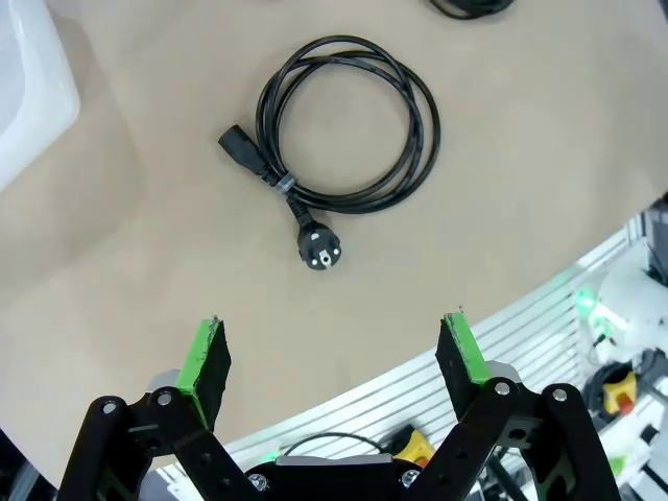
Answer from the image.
Q1. what is distance of the surface at column 119, row 407 to the camera
[millimeters] Format: JSON
A1. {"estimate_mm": 91}

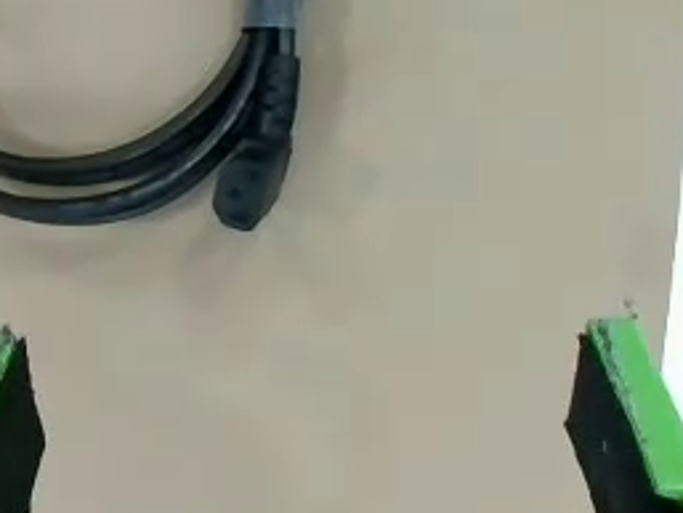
Q2. what is distance of the surface at column 27, row 120 to the camera
[millimeters] Format: JSON
A2. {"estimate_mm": 329}

